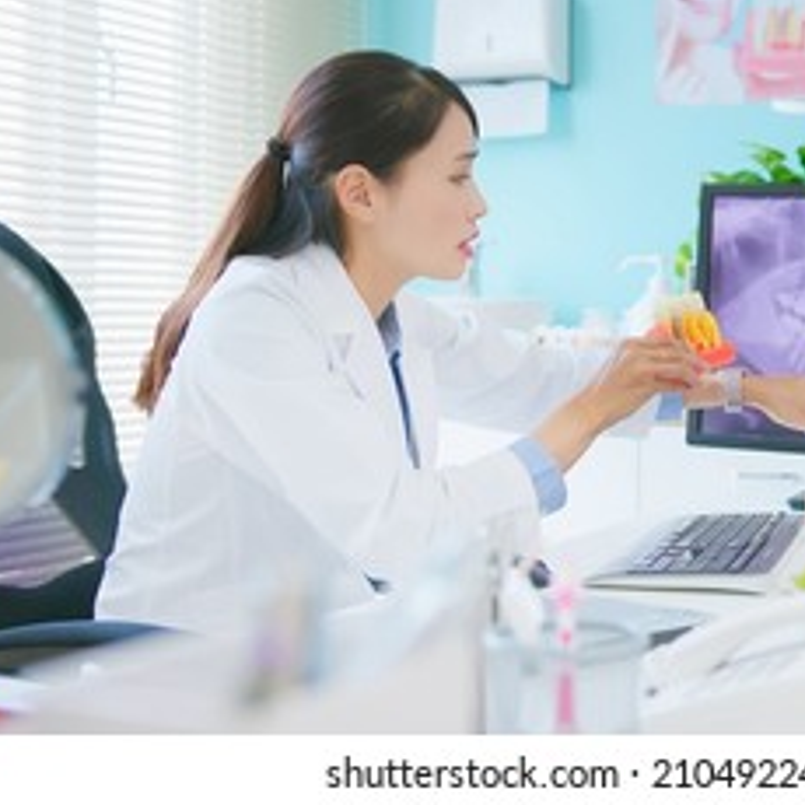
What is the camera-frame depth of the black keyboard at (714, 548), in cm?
176.4
